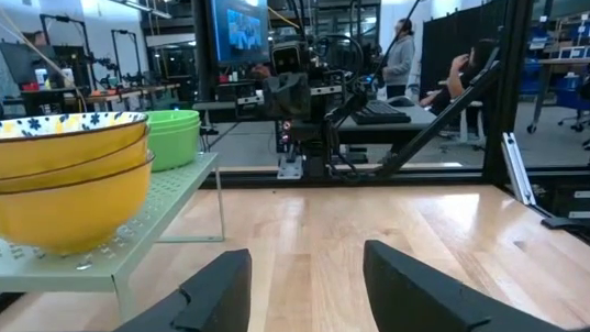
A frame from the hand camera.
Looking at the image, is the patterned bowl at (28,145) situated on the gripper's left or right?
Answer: left
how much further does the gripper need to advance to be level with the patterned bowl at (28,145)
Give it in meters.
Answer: 0.078 meters
